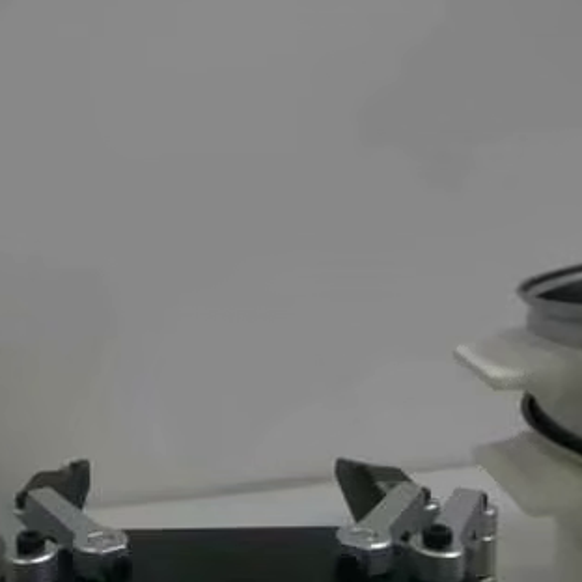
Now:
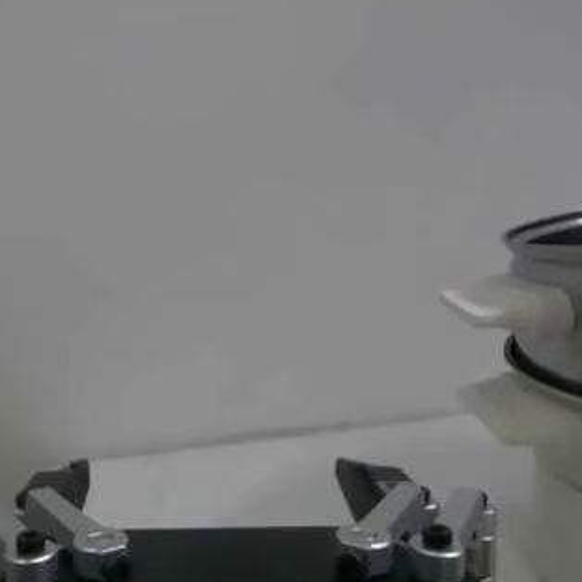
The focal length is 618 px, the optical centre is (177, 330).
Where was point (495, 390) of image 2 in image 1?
[512, 451]
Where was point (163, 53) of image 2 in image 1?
[168, 98]
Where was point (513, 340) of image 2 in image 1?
[531, 398]
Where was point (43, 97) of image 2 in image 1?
[49, 141]
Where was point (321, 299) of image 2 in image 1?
[328, 345]
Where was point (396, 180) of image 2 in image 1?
[404, 225]
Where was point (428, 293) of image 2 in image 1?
[437, 340]
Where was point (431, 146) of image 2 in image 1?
[439, 192]
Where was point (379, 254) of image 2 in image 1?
[387, 300]
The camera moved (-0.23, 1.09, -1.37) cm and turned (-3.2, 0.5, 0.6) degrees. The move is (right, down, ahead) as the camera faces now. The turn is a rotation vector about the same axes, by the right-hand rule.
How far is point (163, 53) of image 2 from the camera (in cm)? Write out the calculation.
In image 1: (168, 98)
Lens distortion: small
Without the rotation = (168, 98) rotated by (3.2, -0.5, -0.6) degrees = (160, 58)
Parallax in y = 58 − 53 = 5 px, too small to triangulate
Estimated depth ≈ 63.2 cm
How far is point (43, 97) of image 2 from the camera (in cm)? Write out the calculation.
In image 1: (49, 141)
Lens distortion: small
Without the rotation = (49, 141) rotated by (3.2, -0.5, -0.6) degrees = (39, 104)
Parallax in y = 104 − 97 = 7 px, too small to triangulate
Estimated depth ≈ 65.6 cm
